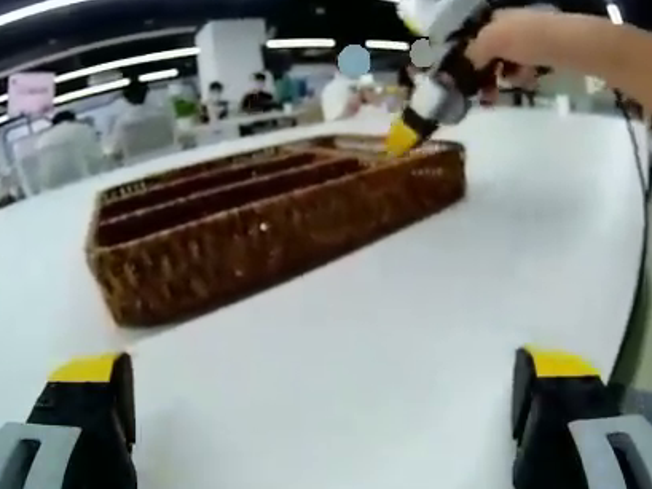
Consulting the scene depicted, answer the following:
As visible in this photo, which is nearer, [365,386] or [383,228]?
[365,386]

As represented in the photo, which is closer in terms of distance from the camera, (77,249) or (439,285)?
(439,285)

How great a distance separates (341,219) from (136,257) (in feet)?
0.464

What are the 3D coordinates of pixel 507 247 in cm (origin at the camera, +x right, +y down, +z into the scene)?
(13.3, 0.5, 22.2)

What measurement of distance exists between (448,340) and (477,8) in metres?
0.257

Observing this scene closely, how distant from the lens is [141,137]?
198.2 centimetres

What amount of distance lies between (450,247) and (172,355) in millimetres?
195

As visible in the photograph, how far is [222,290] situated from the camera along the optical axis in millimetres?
202

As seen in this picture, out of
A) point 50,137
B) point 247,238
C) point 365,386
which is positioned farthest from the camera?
point 50,137

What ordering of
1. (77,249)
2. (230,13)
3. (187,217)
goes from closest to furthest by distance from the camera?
(187,217) < (77,249) < (230,13)

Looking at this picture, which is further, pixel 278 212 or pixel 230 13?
pixel 230 13

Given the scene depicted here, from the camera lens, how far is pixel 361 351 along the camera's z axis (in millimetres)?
153

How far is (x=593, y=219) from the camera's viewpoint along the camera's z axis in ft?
0.777

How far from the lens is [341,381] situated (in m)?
0.137

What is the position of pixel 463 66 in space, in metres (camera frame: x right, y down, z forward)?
(0.114, -0.141, 0.230)

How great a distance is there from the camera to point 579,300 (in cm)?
15.3

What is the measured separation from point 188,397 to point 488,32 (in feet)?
1.018

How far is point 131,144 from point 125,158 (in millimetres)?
110

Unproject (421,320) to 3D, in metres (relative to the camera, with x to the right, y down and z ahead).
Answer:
(0.050, 0.040, 0.168)

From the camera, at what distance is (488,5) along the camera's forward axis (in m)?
0.210

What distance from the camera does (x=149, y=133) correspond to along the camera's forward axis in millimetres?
2005

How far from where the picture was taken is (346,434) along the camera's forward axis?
0.366 feet

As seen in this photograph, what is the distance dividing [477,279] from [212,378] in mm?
159
